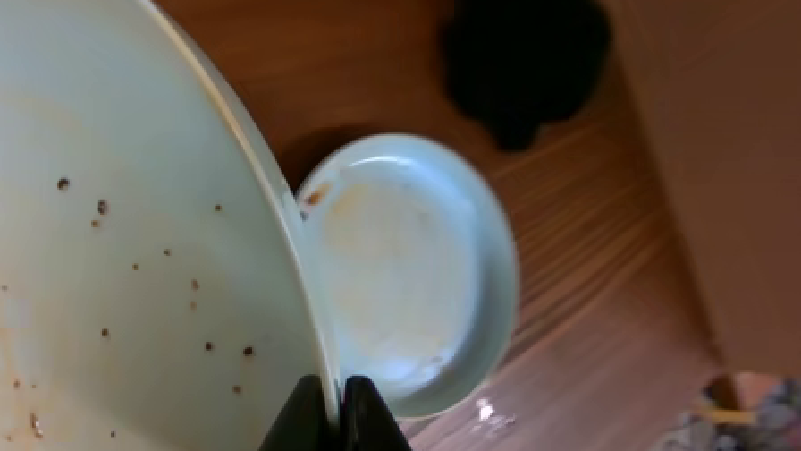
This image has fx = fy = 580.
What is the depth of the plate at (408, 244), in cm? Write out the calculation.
Real size ≈ 18.7 cm
Opposite edges: (384, 135), (449, 407)
Apparent size = sqrt((449 - 384)^2 + (407 - 135)^2) = 280 px
Distance = focal length * real size / apparent size = 580 * 18.7 / 280 = 38.7 cm
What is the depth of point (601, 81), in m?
0.563
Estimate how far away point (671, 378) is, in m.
0.542
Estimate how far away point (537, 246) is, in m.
0.478
